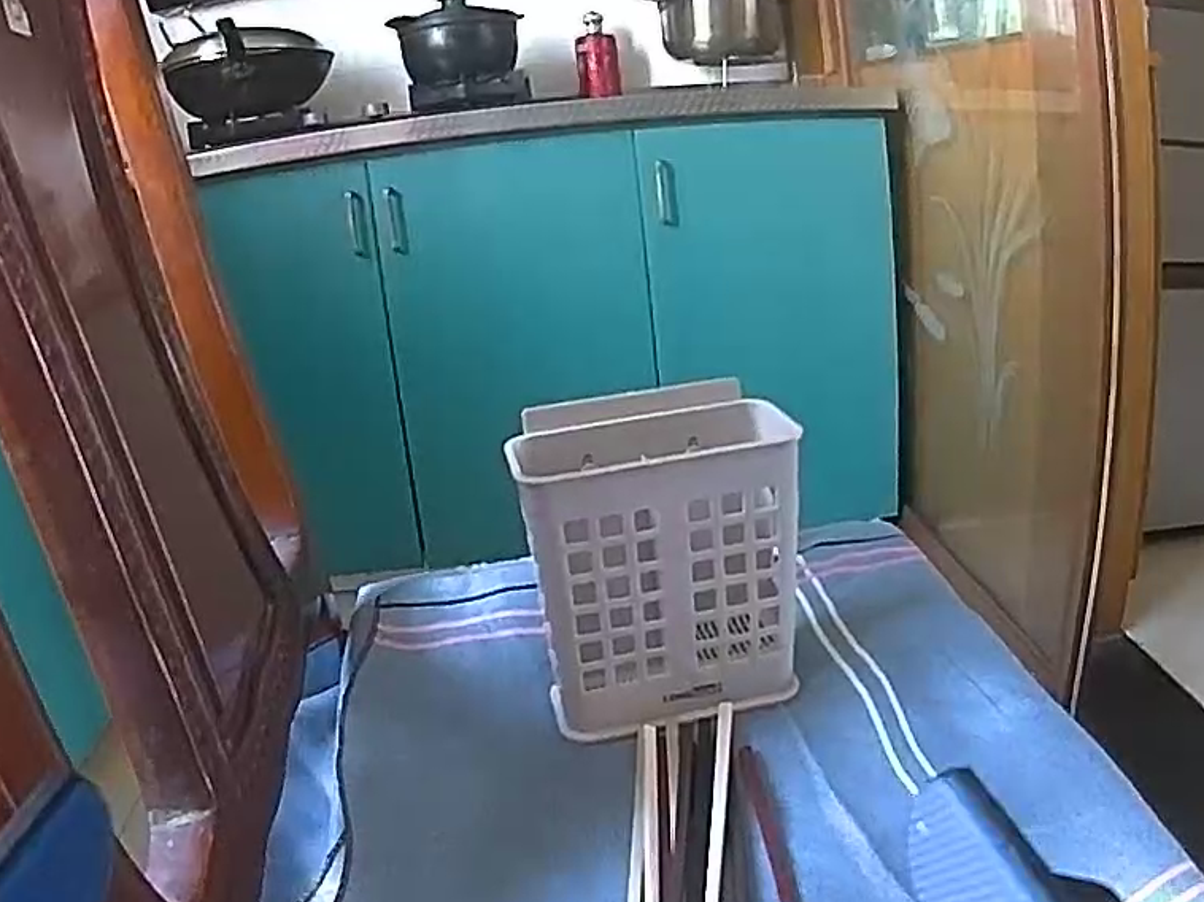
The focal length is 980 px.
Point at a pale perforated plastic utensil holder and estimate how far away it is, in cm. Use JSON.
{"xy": [658, 502], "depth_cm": 47.0}
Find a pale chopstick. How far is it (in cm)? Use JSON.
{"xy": [720, 788], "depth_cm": 44.3}
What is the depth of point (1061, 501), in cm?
108.0
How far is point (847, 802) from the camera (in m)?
0.425
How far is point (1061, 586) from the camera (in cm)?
108.8
